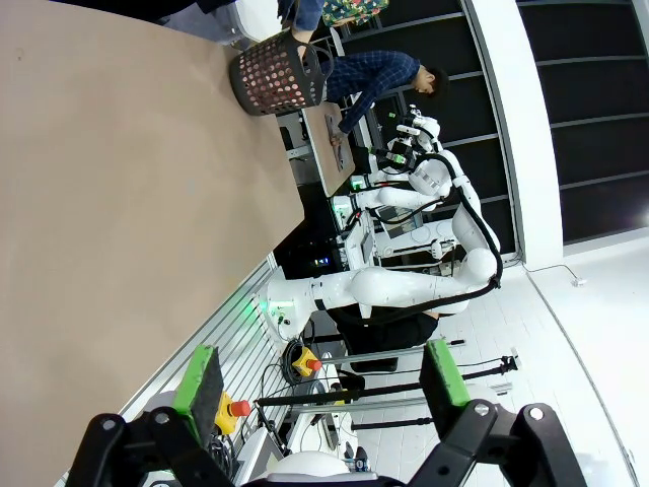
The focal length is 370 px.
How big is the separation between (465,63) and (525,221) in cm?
217.9

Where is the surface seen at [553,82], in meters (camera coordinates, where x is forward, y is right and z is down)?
(3.656, 2.880, -2.088)

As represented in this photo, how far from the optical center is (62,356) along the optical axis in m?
0.34

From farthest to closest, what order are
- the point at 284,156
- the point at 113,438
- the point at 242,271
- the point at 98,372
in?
1. the point at 284,156
2. the point at 242,271
3. the point at 98,372
4. the point at 113,438

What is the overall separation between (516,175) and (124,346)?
4666 mm

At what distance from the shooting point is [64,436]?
0.31m

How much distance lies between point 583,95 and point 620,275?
90.60 inches

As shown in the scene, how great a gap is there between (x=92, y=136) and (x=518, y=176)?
4.64 meters

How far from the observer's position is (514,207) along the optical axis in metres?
4.39

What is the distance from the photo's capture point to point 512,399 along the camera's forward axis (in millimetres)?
2320

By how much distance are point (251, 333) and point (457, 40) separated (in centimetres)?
461.4

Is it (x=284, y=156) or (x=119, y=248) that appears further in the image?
(x=284, y=156)

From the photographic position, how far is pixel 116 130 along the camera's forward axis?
490mm

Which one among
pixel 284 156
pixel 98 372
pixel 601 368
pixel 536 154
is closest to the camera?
pixel 98 372

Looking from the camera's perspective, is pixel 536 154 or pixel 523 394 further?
pixel 536 154

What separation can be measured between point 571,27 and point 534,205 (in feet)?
8.12

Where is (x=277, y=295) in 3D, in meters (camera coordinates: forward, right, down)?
(1.167, -0.148, 0.148)

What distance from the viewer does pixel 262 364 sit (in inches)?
42.49

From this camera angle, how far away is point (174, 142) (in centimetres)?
63.7

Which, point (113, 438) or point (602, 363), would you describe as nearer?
point (113, 438)

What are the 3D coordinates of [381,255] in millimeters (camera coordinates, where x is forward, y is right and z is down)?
(3384, 540, 54)

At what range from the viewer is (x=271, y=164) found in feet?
3.52

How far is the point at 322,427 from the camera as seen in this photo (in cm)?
126.8
